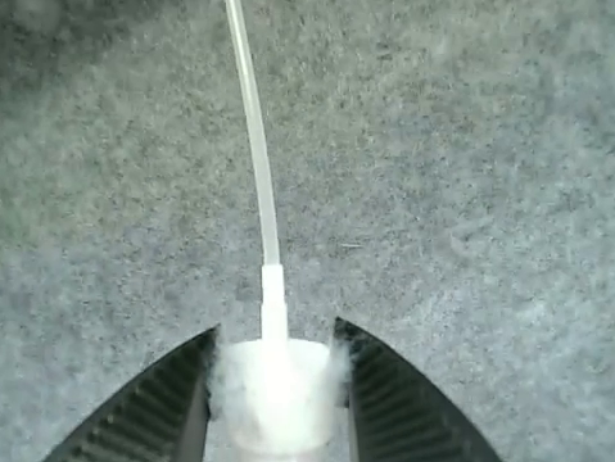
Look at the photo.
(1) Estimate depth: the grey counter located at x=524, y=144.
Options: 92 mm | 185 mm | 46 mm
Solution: 185 mm
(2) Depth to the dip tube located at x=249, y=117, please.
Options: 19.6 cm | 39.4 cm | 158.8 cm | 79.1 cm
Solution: 19.6 cm
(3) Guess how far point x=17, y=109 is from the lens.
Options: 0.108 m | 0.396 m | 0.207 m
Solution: 0.207 m
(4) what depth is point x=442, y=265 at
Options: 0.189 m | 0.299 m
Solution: 0.189 m
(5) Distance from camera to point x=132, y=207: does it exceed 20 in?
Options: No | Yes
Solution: No
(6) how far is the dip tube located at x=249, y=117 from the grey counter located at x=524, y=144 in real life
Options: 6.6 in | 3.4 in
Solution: 3.4 in
